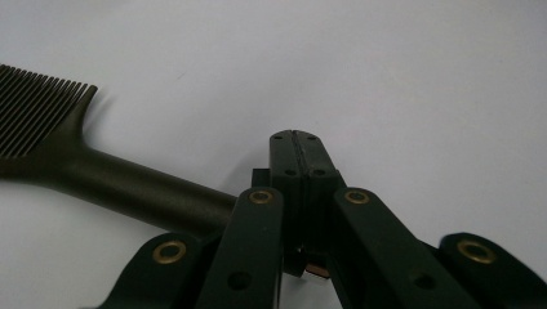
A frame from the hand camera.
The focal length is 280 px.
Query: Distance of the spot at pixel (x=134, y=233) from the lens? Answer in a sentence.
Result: The spot at pixel (x=134, y=233) is at a depth of 10.5 cm.
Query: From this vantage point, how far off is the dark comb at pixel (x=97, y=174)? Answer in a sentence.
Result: From where the picture was taken, the dark comb at pixel (x=97, y=174) is about 9.8 cm away.
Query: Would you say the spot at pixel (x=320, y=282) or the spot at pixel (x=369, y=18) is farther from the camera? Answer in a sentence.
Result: Comparing the spot at pixel (x=369, y=18) and the spot at pixel (x=320, y=282), the more distant object is the spot at pixel (x=369, y=18).
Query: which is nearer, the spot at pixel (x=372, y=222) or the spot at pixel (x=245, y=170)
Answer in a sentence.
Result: Of the spot at pixel (x=372, y=222) and the spot at pixel (x=245, y=170), the camera is closer to the spot at pixel (x=372, y=222).
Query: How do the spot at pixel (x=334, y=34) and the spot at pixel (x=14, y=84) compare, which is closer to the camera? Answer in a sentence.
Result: The spot at pixel (x=334, y=34) and the spot at pixel (x=14, y=84) differ in depth, and the closer of them is the spot at pixel (x=14, y=84).
